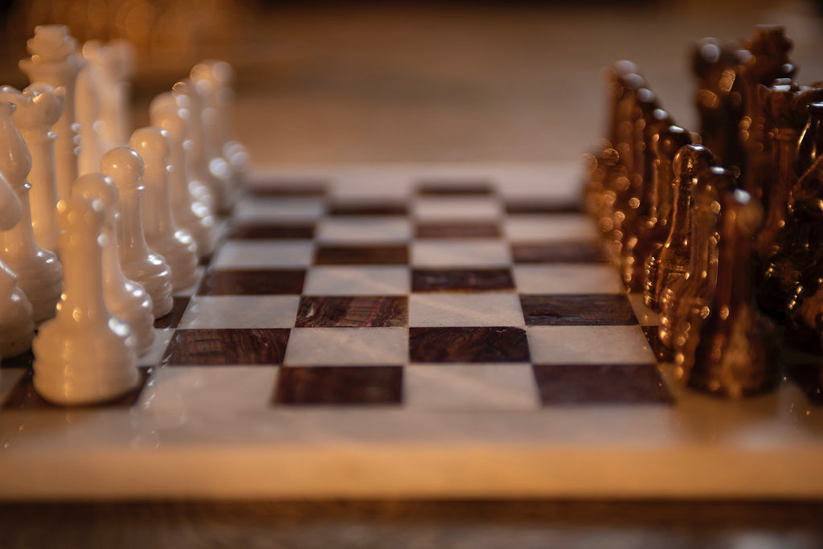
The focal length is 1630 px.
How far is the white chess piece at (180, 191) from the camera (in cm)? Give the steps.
Opposite edges: (163, 93), (203, 257)
Actual size ≈ 5.5 cm
Apparent size = √((203 − 163)² + (257 − 93)²) = 169 px
Distance = focal length × actual size / apparent size = 1630 × 5.5 / 169 = 53.0 cm
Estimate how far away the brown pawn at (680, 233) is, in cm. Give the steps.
Opposite edges: (699, 144), (655, 311)
Actual size ≈ 4.9 cm
Apparent size = √((699 − 655)² + (311 − 144)²) = 173 px
Distance = focal length × actual size / apparent size = 1630 × 4.9 / 173 = 46.2 cm
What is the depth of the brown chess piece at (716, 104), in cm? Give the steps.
Opposite edges: (727, 43), (721, 166)
Actual size ≈ 4.1 cm
Apparent size = √((727 − 721)² + (166 − 43)²) = 123 px
Distance = focal length × actual size / apparent size = 1630 × 4.1 / 123 = 54.3 cm
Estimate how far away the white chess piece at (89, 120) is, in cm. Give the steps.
Opposite edges: (85, 53), (91, 172)
Actual size ≈ 4.0 cm
Apparent size = √((91 − 85)² + (172 − 53)²) = 119 px
Distance = focal length × actual size / apparent size = 1630 × 4.0 / 119 = 54.8 cm
